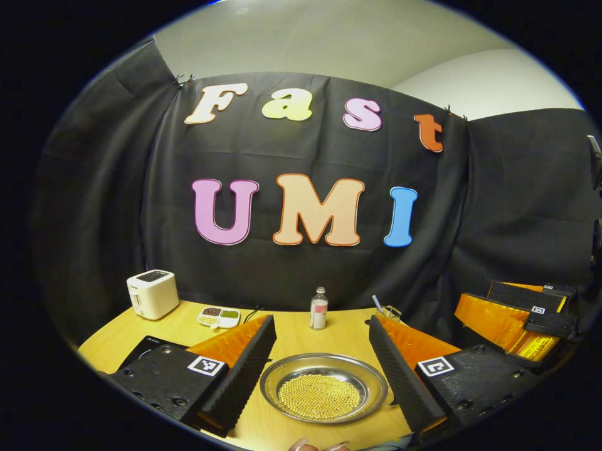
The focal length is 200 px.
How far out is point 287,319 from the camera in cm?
71.1

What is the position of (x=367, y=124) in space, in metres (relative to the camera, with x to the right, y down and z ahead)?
(0.279, -0.508, 0.745)

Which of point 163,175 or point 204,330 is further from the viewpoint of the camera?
point 163,175

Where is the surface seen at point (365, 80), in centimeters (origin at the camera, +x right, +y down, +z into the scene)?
(44.1, -125.9, 107.6)

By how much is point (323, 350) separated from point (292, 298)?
32.3 centimetres

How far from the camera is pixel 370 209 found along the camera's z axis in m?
0.77

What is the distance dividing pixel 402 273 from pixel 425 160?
61.1 centimetres

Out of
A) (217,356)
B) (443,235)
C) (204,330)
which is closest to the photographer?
(217,356)

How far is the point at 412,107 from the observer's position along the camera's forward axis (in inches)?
28.95

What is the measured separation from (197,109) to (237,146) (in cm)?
37.4

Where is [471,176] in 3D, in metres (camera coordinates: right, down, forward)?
(0.847, -0.295, 0.713)

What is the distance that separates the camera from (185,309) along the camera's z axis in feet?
2.16

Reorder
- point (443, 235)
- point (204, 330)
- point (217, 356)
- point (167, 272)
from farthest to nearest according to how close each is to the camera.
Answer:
point (443, 235)
point (167, 272)
point (204, 330)
point (217, 356)

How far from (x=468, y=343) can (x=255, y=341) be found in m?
1.12

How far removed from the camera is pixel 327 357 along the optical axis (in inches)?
14.91

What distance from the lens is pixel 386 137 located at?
751 mm

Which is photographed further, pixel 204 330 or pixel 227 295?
pixel 227 295

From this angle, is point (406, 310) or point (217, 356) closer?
point (217, 356)

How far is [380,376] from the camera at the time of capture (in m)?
0.30

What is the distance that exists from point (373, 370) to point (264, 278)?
1.901 ft

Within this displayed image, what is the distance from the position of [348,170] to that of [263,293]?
680mm

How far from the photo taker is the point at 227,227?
78.2 cm

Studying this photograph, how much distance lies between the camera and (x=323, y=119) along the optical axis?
0.76m
